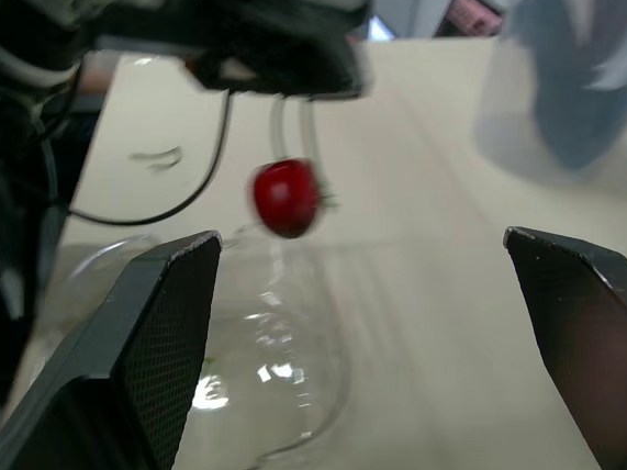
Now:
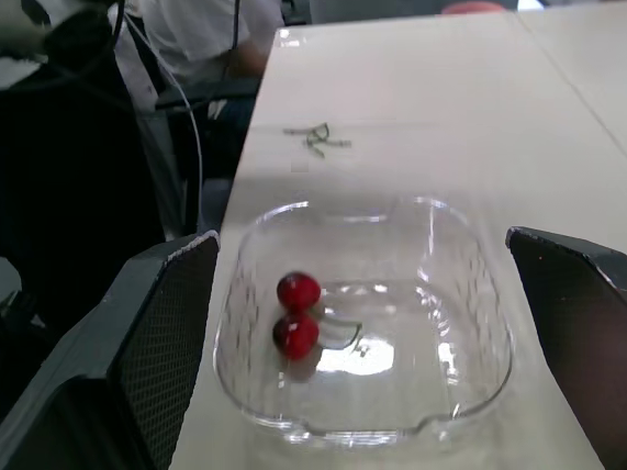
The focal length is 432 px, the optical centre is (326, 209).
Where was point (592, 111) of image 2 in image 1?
[425, 136]
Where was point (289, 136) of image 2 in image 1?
[135, 162]
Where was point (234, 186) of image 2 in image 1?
[69, 218]
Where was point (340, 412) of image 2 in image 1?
[186, 457]
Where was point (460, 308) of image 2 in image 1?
[308, 330]
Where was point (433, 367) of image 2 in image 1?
[282, 394]
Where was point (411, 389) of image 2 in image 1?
[260, 420]
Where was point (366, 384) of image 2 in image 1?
[213, 423]
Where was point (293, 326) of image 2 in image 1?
hidden
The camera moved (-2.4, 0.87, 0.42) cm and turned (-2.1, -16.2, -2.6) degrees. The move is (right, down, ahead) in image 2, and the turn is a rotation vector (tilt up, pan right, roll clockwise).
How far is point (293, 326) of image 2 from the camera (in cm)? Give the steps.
Match in image 1: hidden, so can't triangulate
Depth by eye ≈ 29.0 cm
